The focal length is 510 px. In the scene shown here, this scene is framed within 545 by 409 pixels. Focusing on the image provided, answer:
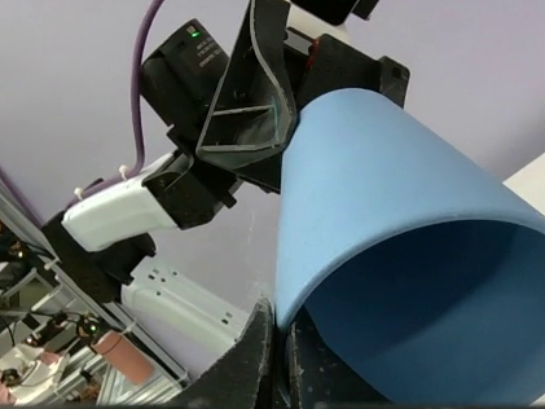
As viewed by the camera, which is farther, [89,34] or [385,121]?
[89,34]

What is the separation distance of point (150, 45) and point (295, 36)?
0.518m

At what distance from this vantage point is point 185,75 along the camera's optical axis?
356 mm

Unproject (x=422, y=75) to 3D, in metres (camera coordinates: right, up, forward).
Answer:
(0.249, 0.212, 0.844)

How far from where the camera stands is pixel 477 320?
165mm

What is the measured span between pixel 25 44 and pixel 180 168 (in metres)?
0.487

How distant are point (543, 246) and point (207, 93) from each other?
266 mm

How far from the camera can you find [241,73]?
284mm

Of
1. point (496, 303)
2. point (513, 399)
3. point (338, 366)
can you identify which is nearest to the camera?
point (338, 366)

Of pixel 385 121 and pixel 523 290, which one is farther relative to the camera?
pixel 385 121

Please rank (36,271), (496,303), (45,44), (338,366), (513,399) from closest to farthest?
(338,366) < (513,399) < (496,303) < (45,44) < (36,271)

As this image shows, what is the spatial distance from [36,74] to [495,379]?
0.786 m

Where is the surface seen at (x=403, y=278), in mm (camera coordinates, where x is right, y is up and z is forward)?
(51, -29, 196)

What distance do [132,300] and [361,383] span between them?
55.8 cm

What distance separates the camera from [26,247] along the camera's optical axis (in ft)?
2.639

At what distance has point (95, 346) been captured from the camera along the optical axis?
105.0 centimetres

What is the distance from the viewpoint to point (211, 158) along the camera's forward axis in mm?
270

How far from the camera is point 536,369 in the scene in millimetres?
140

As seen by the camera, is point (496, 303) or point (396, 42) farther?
point (396, 42)

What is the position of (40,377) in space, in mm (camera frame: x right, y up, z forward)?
(-637, -475, 1371)

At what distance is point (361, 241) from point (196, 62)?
0.279 metres

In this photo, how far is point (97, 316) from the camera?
88.3 centimetres

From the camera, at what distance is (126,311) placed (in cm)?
91.1
